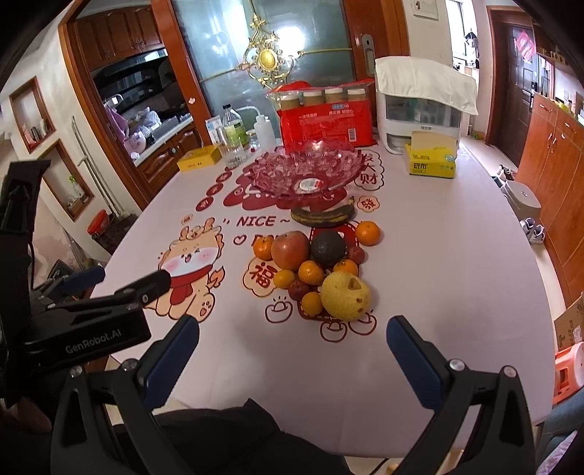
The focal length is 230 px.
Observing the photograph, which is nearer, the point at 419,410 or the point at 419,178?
the point at 419,410

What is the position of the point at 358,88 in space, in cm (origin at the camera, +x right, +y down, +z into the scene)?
(19.5, -48.5, 51.1)

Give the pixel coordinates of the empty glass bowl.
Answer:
[307,170]

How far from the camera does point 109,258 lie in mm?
1270

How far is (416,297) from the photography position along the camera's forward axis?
1.009 feet

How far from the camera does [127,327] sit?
0.275 ft

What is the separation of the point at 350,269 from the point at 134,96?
2490 mm

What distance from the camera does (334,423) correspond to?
8.74 inches

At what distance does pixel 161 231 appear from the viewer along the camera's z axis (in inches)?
22.05

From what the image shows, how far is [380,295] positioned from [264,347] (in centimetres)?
19.6

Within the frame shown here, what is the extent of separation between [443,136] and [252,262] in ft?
1.894

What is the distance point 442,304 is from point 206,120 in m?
0.993

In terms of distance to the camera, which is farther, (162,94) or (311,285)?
(162,94)

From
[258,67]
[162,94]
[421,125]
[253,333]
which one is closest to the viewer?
[253,333]

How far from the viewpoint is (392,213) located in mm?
428

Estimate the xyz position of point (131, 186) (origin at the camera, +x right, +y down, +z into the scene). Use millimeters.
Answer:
(-1091, -440, 1170)

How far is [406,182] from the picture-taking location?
1.581 feet

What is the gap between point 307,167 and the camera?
1.914ft
